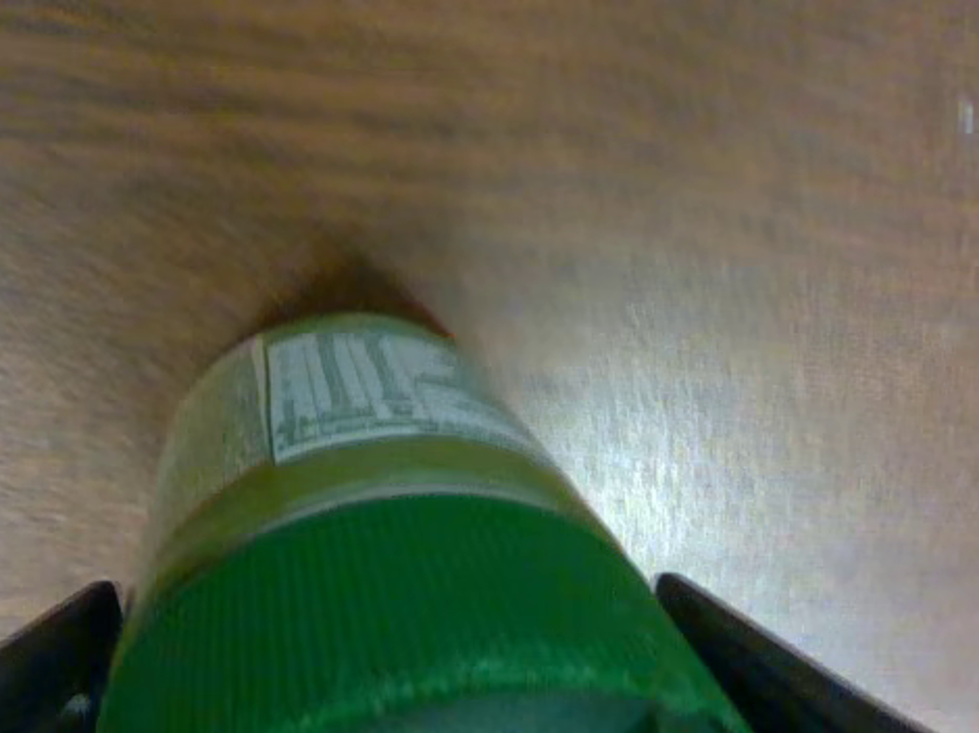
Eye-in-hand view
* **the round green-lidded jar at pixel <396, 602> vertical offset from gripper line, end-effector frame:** 3.0 cm up
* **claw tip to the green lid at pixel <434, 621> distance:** 4.3 cm
